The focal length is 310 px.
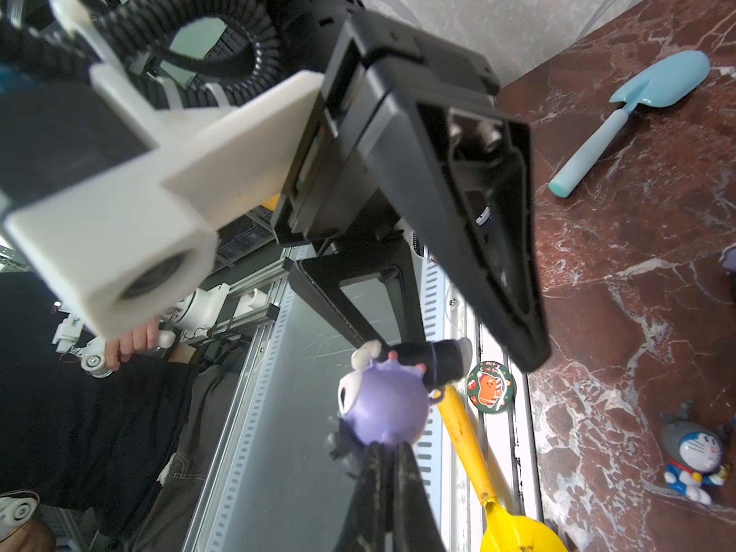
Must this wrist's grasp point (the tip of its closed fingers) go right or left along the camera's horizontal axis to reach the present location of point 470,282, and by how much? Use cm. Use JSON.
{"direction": "right", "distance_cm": 2.4}

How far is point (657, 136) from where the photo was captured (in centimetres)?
31.9

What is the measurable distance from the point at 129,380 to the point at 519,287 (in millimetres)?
942

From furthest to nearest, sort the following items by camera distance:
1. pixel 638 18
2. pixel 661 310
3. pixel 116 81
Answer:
1. pixel 638 18
2. pixel 661 310
3. pixel 116 81

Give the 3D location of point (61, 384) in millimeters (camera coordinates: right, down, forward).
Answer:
(-644, 214, 691)

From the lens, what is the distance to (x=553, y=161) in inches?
15.51

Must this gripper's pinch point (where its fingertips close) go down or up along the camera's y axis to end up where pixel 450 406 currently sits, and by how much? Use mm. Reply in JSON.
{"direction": "down", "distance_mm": 71}

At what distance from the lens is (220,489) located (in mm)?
561

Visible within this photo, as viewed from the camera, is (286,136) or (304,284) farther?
(304,284)

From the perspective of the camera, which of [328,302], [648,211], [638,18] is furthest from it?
[638,18]

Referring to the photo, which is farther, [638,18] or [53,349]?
[53,349]

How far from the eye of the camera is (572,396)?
0.872 ft

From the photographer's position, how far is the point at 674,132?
308 millimetres

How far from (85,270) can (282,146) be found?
0.064 meters

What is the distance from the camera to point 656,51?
365 mm

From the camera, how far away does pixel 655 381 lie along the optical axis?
23.3 centimetres

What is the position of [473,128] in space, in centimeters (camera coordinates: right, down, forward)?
(3.2, -4.2, 9.4)

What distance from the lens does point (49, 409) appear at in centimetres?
67.3

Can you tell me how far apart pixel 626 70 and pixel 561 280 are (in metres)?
0.289

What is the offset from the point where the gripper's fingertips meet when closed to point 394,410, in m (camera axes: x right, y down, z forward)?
(0.004, -0.011, 0.005)

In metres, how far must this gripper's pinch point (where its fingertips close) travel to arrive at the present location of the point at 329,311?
0.062

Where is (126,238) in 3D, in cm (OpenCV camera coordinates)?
(-4.9, -0.7, 6.7)

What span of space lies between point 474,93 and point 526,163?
1.11 inches

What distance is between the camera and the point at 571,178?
343 mm

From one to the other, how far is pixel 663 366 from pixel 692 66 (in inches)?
12.49

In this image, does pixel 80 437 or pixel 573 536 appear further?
pixel 80 437

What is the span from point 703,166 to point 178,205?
0.422 m
